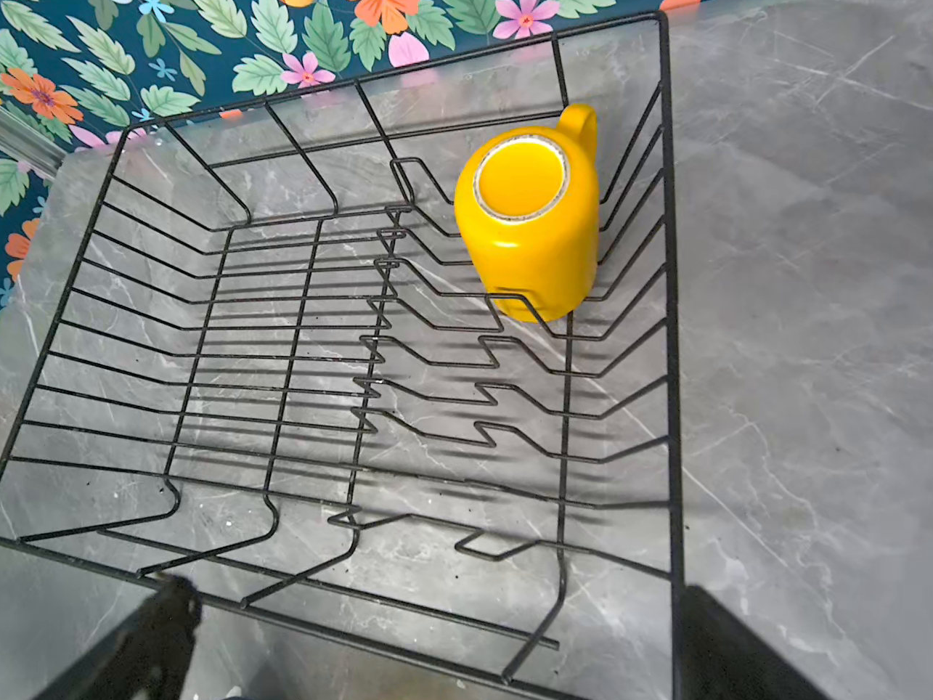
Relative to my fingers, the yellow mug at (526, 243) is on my right.
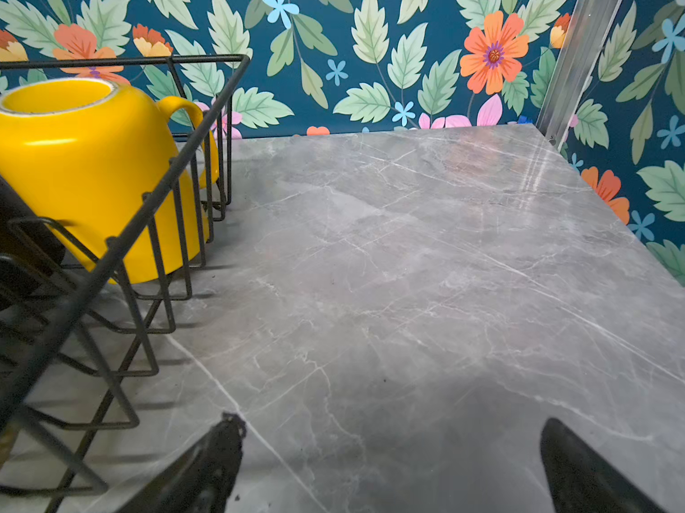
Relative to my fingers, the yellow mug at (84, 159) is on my left.
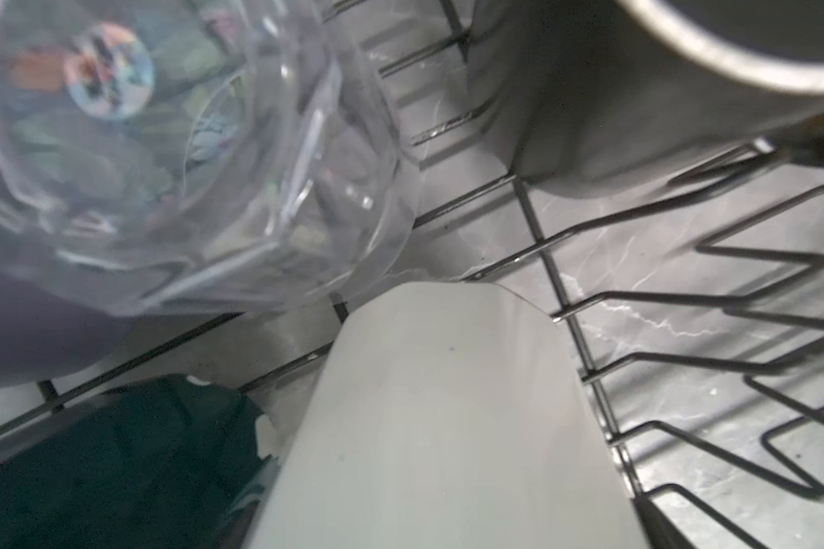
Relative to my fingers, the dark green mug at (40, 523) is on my left.
